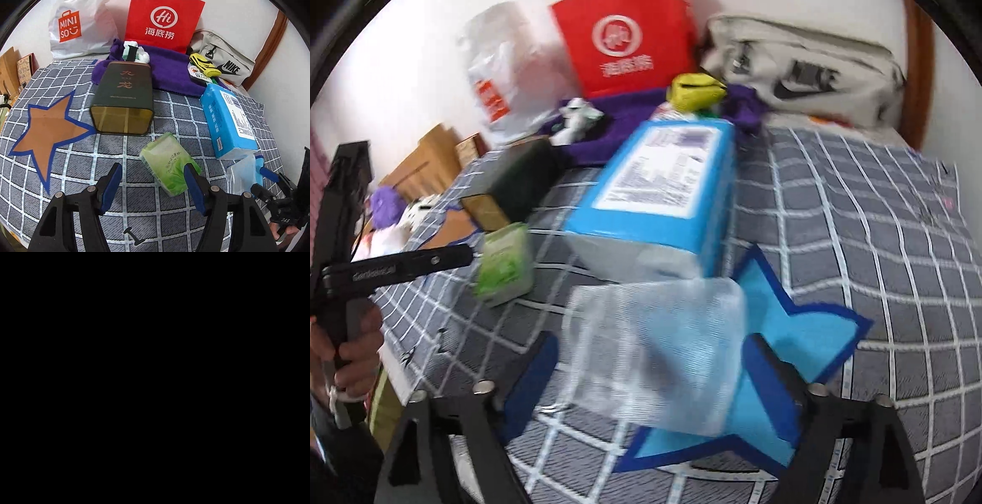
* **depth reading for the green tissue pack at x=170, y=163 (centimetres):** 14.6
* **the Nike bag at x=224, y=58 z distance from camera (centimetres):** 33.2
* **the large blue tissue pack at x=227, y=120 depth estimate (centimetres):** 17.2
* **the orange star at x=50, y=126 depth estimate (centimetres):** 14.9
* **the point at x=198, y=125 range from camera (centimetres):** 22.3
